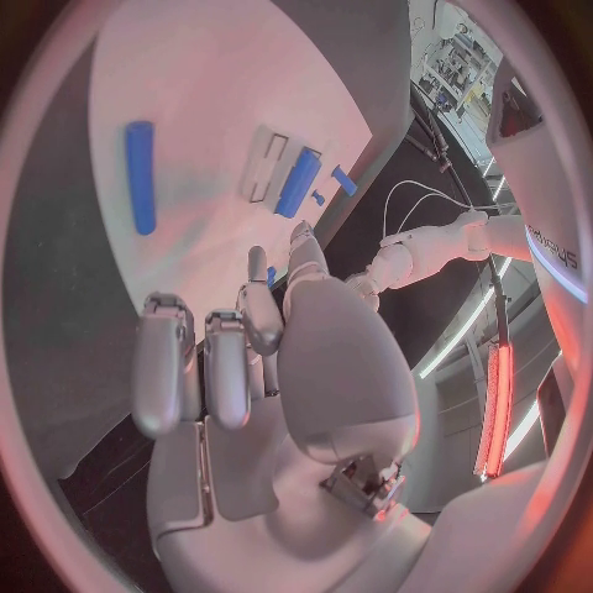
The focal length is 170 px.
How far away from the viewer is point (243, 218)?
0.170 metres

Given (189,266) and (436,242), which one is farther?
(436,242)

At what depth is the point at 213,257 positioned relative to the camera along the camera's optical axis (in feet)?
0.570

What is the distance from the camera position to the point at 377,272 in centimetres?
35.7

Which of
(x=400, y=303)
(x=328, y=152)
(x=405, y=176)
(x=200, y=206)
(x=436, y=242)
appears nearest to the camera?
(x=200, y=206)

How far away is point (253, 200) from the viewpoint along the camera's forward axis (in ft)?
0.472

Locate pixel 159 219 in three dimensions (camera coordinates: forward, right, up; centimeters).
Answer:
(9.1, -9.1, 4.2)

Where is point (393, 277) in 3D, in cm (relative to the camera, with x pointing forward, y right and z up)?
(34.5, 23.8, 3.3)

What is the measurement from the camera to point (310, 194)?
0.244 m

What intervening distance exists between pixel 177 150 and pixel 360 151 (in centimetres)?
32.6

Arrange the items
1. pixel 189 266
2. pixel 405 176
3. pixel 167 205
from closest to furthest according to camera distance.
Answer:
pixel 167 205 → pixel 189 266 → pixel 405 176

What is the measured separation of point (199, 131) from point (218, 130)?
0.013 meters

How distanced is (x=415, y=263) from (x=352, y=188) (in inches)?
9.49

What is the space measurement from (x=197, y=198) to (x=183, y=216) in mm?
16

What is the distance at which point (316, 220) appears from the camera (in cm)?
37.7

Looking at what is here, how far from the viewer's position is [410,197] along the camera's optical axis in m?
0.622

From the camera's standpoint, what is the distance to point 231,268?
0.226 meters

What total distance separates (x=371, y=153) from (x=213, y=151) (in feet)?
1.308

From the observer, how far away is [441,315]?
86.5cm

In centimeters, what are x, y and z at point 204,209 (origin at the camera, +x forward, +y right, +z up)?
(11.9, -7.0, 5.6)

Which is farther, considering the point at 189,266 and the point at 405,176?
the point at 405,176

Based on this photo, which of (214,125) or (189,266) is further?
(189,266)

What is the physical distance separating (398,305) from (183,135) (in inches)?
47.20
